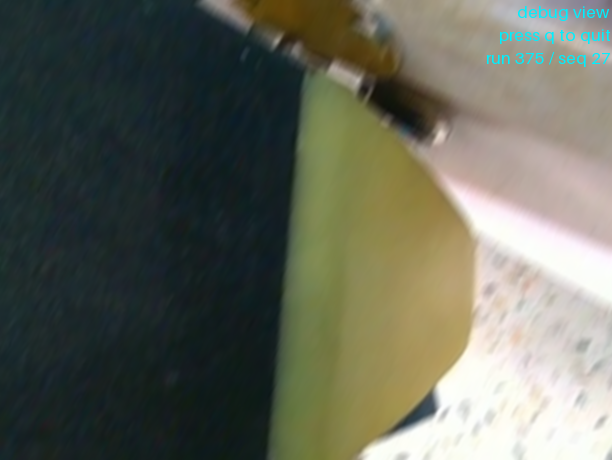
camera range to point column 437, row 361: 7.8 centimetres.
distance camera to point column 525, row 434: 16.3 centimetres.
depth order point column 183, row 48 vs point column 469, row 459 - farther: Point column 469, row 459.
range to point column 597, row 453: 15.6 centimetres.
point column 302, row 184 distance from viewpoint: 6.1 centimetres.
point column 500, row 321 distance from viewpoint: 16.8 centimetres.
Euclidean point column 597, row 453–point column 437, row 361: 9.8 centimetres.
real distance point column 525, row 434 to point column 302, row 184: 12.4 centimetres.
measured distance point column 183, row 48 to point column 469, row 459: 13.9 centimetres.
